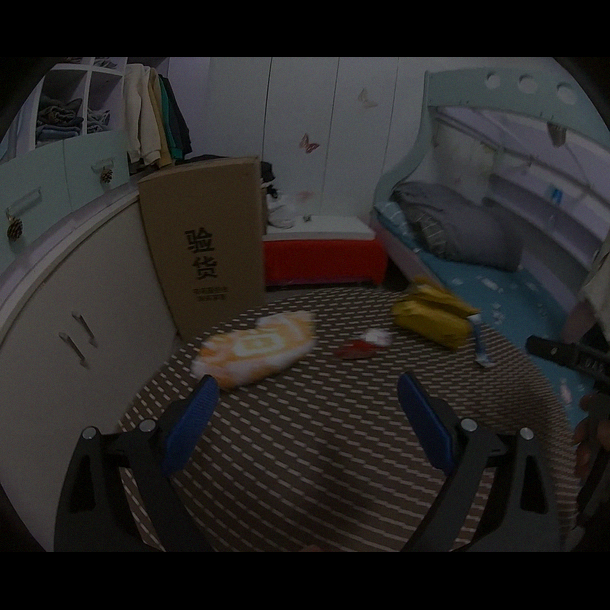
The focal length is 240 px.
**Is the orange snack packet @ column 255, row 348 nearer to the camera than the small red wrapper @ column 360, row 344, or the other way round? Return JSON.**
{"estimate": "orange snack packet"}

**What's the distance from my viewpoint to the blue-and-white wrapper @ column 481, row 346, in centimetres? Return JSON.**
{"estimate_cm": 24.1}

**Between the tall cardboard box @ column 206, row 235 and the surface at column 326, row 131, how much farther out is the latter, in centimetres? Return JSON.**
{"estimate_cm": 35.7}

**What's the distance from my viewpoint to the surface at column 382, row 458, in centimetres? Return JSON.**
{"estimate_cm": 15.9}

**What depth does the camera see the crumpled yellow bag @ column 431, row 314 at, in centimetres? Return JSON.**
{"estimate_cm": 23.6}

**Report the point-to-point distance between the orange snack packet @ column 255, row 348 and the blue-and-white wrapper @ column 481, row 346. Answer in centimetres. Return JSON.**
{"estimate_cm": 27.5}

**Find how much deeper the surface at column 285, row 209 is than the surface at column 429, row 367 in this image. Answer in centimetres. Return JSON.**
{"estimate_cm": 100.0}

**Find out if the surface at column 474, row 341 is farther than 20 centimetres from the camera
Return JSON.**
{"estimate": true}

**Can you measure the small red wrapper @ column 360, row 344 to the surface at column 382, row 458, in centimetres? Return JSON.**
{"estimate_cm": 10.9}

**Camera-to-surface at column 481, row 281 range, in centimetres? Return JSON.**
{"estimate_cm": 97.3}

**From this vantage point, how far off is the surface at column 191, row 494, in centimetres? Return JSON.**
{"estimate_cm": 12.2}

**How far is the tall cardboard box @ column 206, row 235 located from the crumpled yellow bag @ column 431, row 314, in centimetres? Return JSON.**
{"estimate_cm": 78.7}

